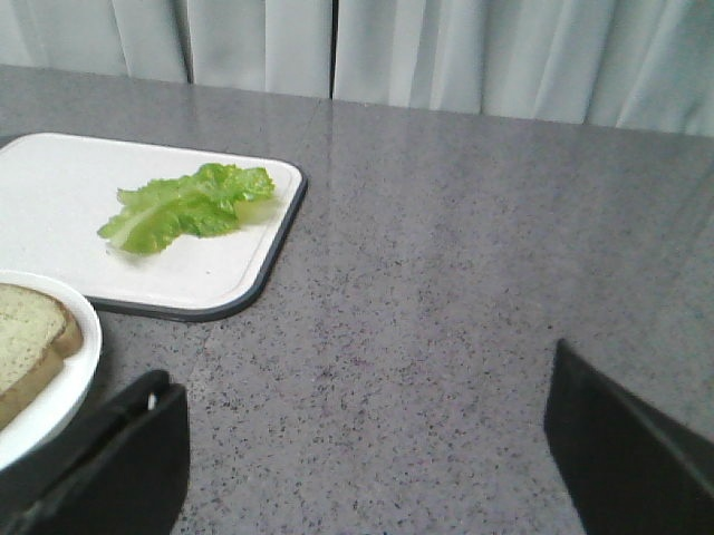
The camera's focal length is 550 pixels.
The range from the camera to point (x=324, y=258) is 45.3 cm.
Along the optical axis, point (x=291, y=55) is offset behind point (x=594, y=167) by 10.1 cm.
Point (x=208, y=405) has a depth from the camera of 32.7 cm.
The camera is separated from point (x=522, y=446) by 31.7 cm.
